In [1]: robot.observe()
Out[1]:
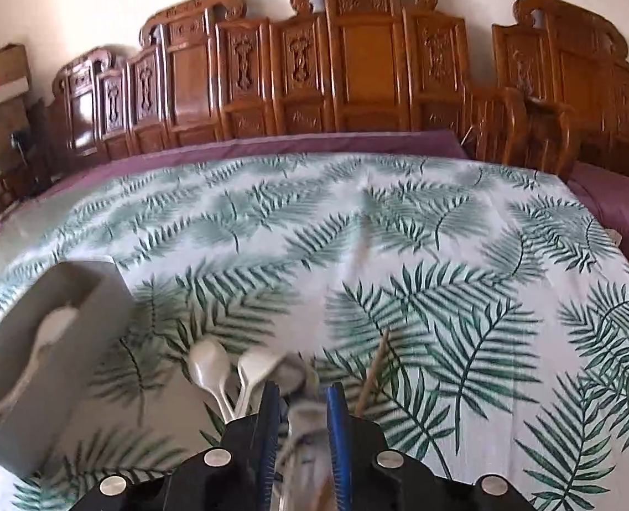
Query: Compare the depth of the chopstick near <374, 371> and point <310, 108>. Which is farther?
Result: point <310, 108>
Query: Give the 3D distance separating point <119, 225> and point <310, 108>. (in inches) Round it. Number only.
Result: 35
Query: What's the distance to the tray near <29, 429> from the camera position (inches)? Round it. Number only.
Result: 6
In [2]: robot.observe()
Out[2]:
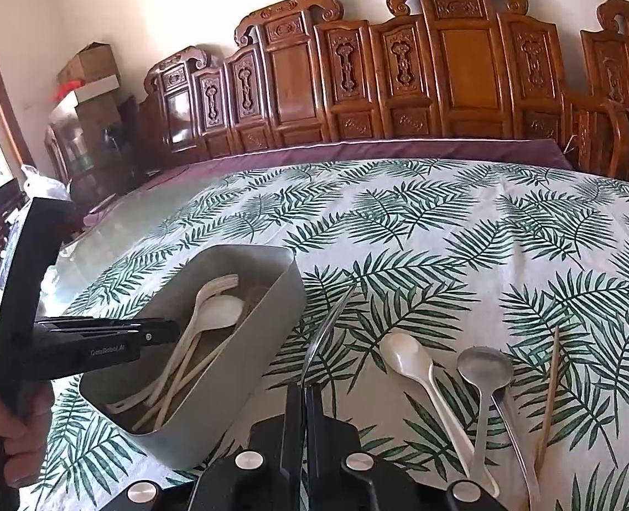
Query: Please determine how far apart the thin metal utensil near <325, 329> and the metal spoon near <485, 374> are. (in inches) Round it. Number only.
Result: 5
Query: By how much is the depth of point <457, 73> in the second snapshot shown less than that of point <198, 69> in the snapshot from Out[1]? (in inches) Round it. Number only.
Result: 7
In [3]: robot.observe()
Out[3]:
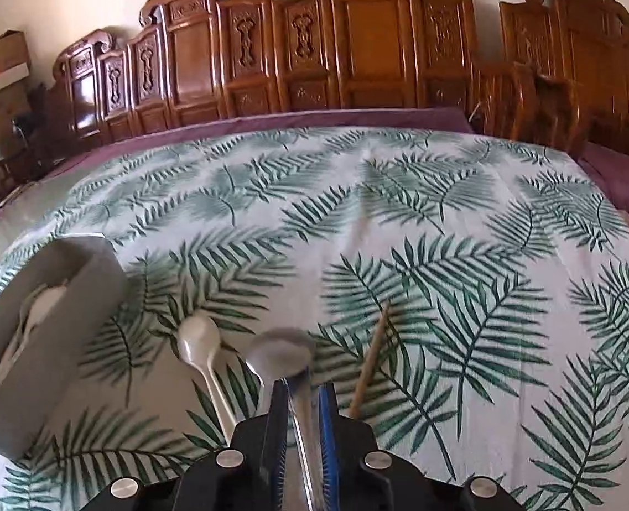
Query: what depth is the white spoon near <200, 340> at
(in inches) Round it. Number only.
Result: 8
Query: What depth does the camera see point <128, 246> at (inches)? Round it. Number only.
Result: 14
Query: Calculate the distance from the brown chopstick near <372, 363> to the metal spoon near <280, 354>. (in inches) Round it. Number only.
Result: 2
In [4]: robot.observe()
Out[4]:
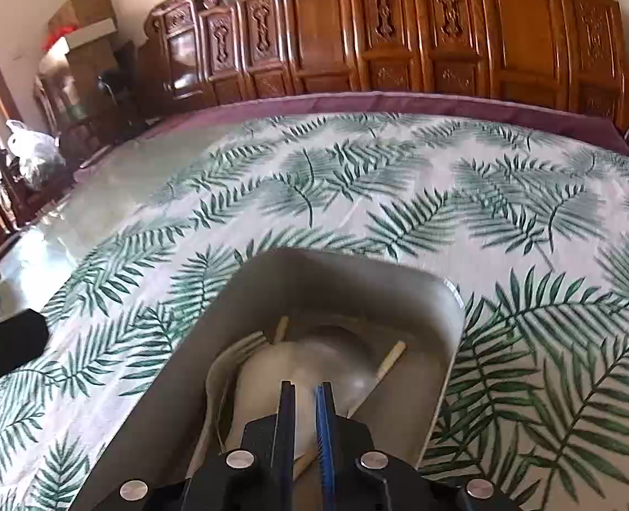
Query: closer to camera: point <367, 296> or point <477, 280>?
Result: point <367, 296>
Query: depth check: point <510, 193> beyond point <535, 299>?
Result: Yep
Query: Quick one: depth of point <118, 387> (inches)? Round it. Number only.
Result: 8
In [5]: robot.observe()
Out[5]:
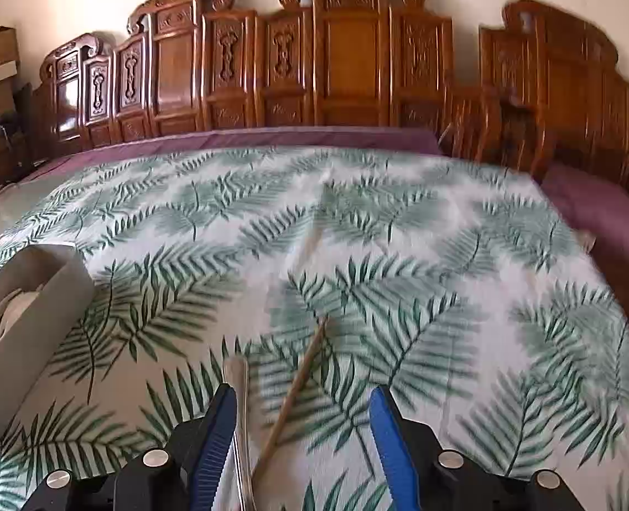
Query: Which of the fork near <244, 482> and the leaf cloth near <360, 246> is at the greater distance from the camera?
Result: leaf cloth
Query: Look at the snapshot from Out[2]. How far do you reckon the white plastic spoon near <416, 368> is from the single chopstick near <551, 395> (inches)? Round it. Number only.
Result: 4
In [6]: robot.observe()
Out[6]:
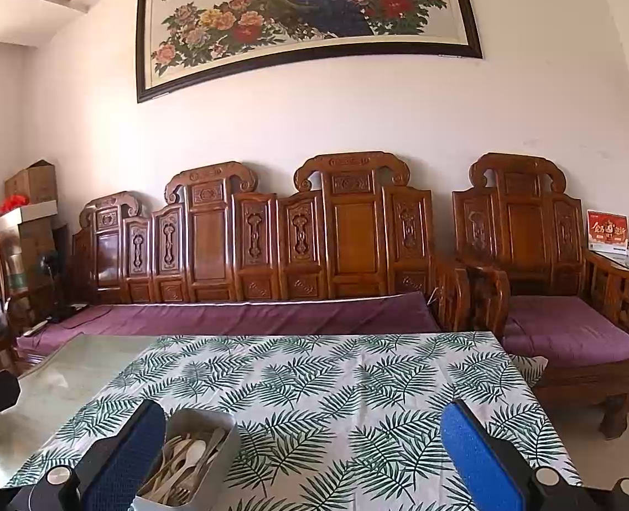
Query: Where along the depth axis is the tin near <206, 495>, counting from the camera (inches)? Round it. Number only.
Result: 14
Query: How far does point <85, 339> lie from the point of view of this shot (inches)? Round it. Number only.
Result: 38
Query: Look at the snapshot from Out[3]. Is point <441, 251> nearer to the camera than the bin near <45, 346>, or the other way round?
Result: bin near <45, 346>
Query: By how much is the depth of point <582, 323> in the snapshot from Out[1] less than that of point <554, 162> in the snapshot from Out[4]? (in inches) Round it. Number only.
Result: 4
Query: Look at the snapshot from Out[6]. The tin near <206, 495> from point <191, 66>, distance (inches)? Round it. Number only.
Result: 73
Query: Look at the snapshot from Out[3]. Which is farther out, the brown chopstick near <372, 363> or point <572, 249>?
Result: point <572, 249>
